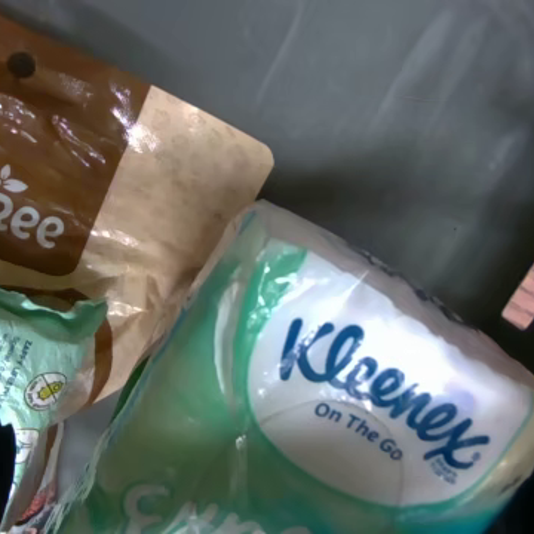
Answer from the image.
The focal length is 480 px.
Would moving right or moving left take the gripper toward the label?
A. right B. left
A. right

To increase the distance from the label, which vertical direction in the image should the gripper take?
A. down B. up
A. down

